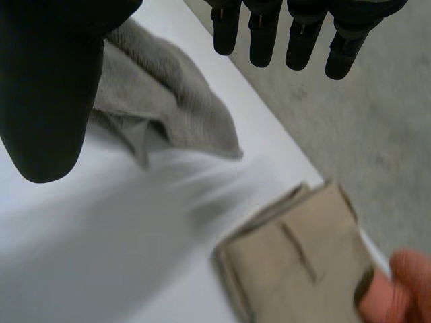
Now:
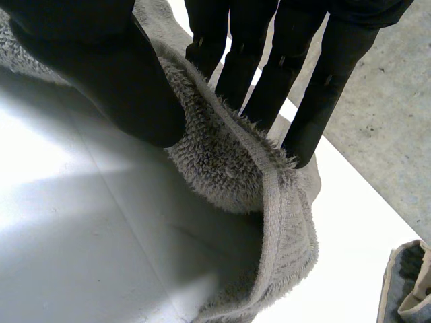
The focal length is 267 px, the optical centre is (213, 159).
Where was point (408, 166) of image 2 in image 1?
[331, 128]
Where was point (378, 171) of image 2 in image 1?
[306, 133]
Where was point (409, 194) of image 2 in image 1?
[330, 155]
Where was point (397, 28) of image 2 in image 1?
out of view
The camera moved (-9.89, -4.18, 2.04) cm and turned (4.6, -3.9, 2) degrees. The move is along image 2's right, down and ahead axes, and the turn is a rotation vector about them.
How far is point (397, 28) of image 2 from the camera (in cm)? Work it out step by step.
Same point in image 1: out of view, so can't triangulate
Estimated depth: about 48.7 cm
